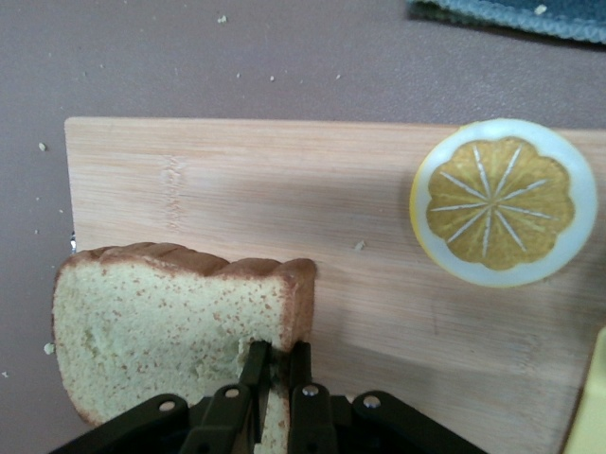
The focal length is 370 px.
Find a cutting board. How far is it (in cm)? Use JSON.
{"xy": [489, 359], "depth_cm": 14.1}
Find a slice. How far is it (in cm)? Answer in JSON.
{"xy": [154, 319], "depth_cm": 16.9}
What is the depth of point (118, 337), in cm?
17.8
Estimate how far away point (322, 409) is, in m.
0.107
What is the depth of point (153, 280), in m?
0.165
